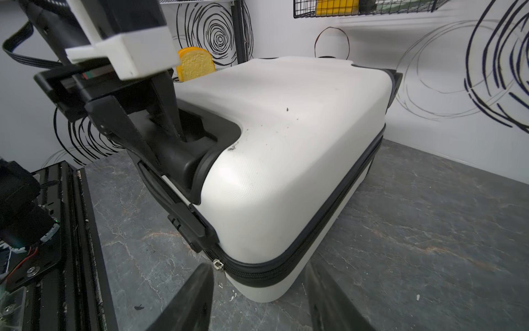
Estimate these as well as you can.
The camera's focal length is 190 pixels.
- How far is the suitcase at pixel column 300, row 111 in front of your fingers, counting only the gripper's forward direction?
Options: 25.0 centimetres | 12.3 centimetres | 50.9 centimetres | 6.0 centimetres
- 12.3 centimetres
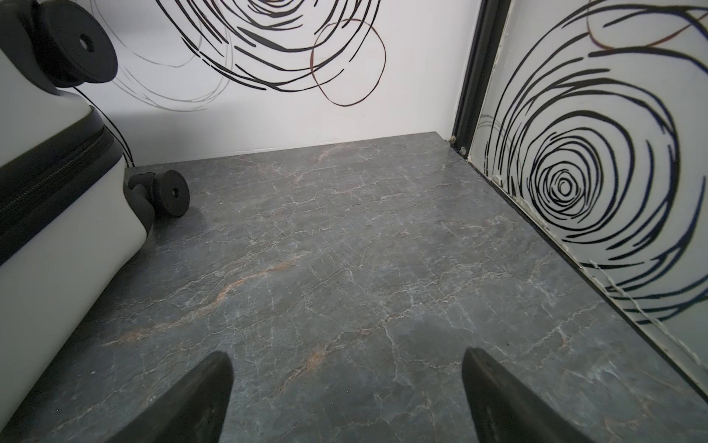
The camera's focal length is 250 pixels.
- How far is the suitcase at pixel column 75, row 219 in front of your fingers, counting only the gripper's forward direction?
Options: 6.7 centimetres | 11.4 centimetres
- 11.4 centimetres
